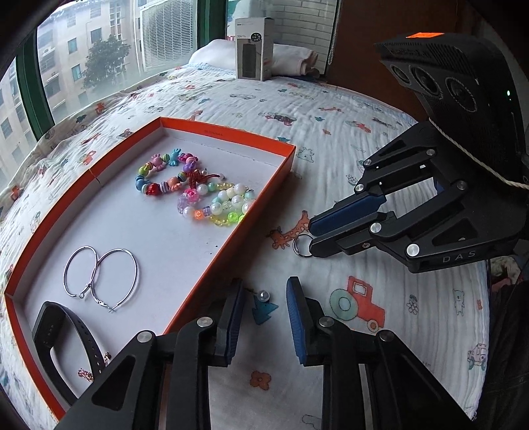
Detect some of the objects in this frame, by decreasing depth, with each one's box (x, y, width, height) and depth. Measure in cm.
- colorful bead bracelet: [135, 149, 85, 46]; 17.2 cm
- red beaded jewelry: [188, 169, 33, 20]; 16.9 cm
- colorful bead bracelet: [177, 174, 57, 40]; 16.1 cm
- colorful bead bracelet: [179, 183, 76, 43]; 15.7 cm
- orange shallow box: [5, 118, 290, 301]; 13.8 cm

